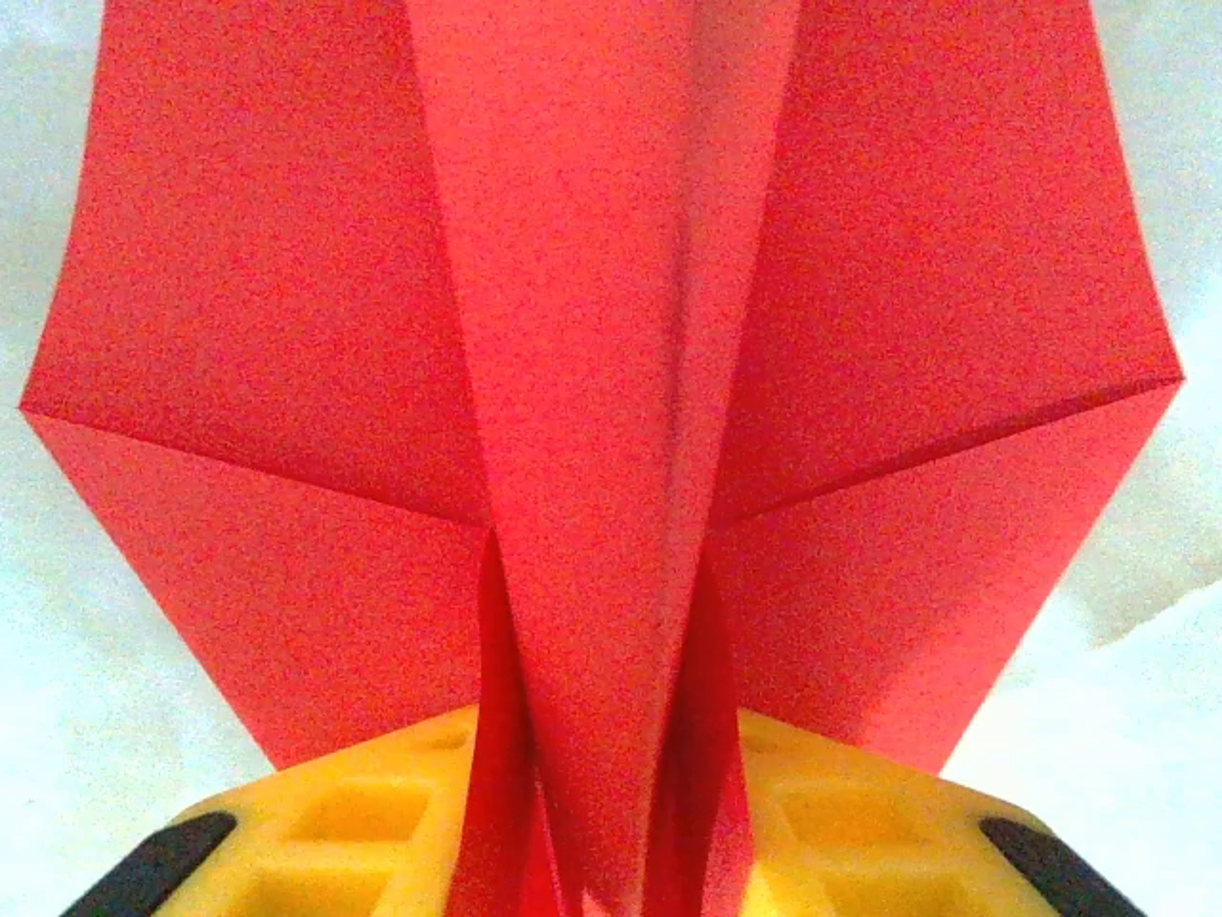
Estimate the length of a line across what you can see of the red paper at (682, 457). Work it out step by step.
Real size ≈ 12.2 cm
Endpoints: (58, 457), (1131, 457)
Size in the image = 1131 - 58 = 1073 px
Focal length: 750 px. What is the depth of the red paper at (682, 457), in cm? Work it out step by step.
Distance from the camera = focal length * real size / size in the image = 750 * 12.2 / 1073 = 8.5 cm
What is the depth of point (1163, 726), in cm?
9.2
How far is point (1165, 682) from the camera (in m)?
0.09
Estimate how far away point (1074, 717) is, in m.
0.09
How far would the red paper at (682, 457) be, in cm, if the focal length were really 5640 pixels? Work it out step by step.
Distance from the camera = focal length * real size / size in the image = 5640 * 12.2 / 1073 = 64.1 cm
